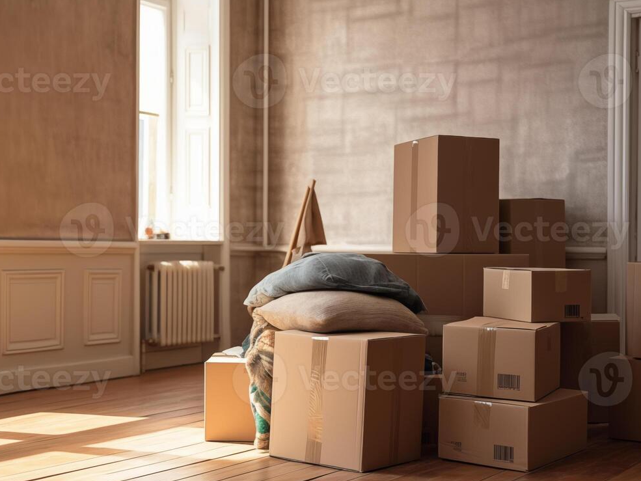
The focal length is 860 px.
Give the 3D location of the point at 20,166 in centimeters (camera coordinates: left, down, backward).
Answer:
(163, -40, -462)

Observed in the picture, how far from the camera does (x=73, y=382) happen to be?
489 centimetres

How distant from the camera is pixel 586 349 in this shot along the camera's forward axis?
11.9ft

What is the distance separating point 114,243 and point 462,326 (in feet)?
8.68

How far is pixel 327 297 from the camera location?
316 cm

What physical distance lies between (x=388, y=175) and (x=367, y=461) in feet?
9.75

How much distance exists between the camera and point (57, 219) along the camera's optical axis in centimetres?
483

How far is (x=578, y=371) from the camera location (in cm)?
360

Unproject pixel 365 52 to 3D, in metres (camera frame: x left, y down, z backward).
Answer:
(-0.30, -1.26, -5.77)

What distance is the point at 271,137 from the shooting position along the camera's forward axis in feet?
20.4

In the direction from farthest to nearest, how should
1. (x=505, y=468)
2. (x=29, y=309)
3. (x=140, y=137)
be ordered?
(x=140, y=137), (x=29, y=309), (x=505, y=468)

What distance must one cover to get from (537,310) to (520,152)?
208 centimetres

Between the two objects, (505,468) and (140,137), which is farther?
(140,137)

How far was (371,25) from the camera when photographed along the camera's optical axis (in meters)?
5.73

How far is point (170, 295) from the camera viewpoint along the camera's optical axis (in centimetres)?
547

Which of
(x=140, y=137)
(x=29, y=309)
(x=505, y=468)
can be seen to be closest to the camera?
(x=505, y=468)

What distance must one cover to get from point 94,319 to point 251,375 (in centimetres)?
209

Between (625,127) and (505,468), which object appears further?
(625,127)

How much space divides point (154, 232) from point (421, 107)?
197 cm

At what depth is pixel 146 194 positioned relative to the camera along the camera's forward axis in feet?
19.2

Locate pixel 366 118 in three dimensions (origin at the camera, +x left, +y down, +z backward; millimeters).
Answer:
(-308, -813, -5747)

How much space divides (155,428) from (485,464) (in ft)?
4.73

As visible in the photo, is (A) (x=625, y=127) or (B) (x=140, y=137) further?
(B) (x=140, y=137)
